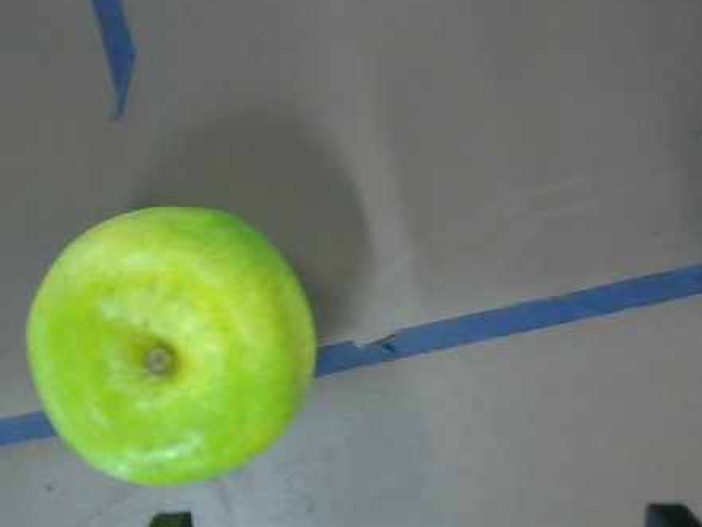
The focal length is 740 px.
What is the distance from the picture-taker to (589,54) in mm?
239

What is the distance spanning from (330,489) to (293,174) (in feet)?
0.369

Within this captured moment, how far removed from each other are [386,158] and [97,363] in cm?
11.2

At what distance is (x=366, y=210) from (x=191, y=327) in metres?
0.078

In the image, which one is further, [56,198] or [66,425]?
[56,198]

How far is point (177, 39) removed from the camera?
0.251 metres

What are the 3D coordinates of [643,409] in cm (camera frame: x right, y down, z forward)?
(9.9, 5.0, 25.1)

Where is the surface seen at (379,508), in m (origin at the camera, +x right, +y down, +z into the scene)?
(0.010, 0.087, 0.264)

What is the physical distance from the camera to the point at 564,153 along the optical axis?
0.243 m

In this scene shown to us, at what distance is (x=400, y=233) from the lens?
252mm

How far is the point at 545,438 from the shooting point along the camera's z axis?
255mm

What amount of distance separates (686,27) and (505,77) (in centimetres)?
5.9

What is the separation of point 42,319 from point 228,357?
0.180 feet

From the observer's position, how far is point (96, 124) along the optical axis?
0.845 feet

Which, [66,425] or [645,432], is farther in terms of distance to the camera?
[645,432]

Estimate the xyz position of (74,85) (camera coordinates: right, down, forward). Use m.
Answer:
(-0.096, -0.062, 0.257)

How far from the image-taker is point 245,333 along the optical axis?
20.4cm

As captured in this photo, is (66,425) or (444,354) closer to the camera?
(66,425)

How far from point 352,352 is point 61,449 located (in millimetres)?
114

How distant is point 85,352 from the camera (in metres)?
0.206

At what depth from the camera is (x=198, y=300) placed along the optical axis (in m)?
0.203

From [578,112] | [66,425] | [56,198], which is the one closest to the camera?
[66,425]

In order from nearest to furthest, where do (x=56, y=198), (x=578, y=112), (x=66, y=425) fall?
1. (x=66, y=425)
2. (x=578, y=112)
3. (x=56, y=198)
